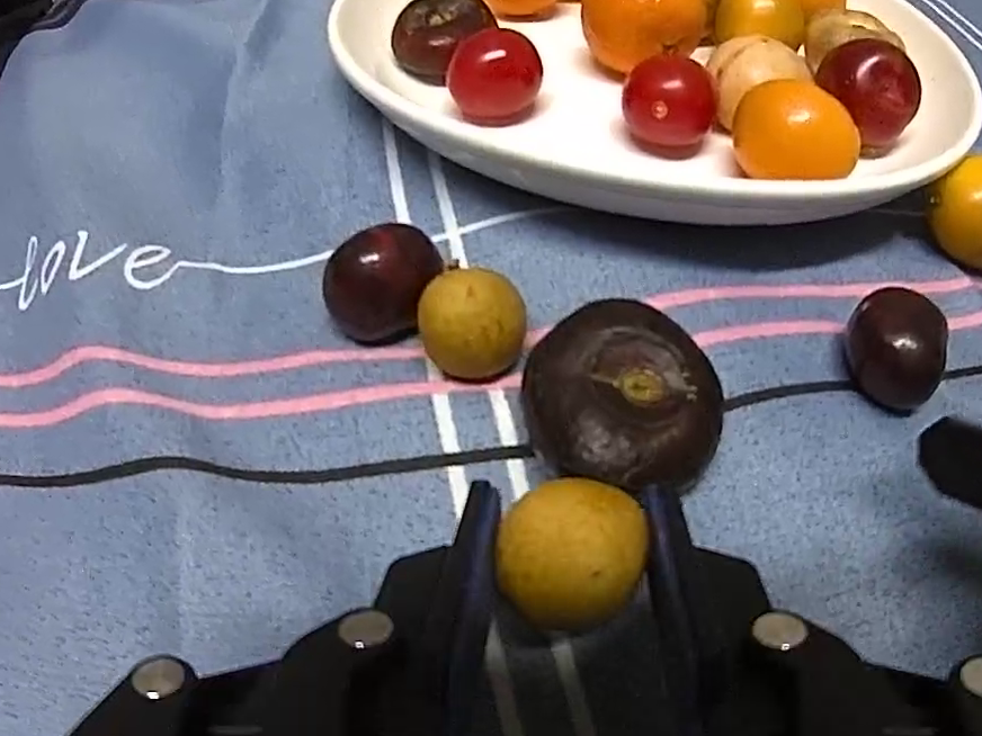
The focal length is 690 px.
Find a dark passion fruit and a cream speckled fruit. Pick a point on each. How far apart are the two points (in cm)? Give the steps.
Dark passion fruit: at (622, 397), depth ≈ 14.1 cm
Cream speckled fruit: at (571, 545), depth ≈ 10.2 cm
Gap in the image plane ≈ 2.1 cm
Depth gap = 14.1 - 10.2 = 3.9 cm
Total distance = sqrt(gap in the image plane^2 + depth gap^2) = sqrt(2.1^2 + 3.9^2) = 4.4 cm
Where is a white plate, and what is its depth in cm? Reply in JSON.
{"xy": [583, 164], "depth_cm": 16.5}
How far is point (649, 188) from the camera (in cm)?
16.5
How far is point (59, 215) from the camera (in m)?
0.193
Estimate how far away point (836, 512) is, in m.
0.147
